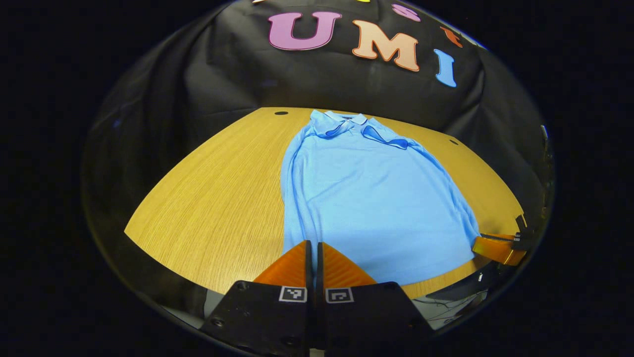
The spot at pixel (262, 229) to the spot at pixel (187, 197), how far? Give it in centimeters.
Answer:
14.0
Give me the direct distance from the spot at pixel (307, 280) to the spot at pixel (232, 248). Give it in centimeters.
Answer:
10.5
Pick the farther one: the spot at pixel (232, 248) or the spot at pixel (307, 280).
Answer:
spot at pixel (232, 248)
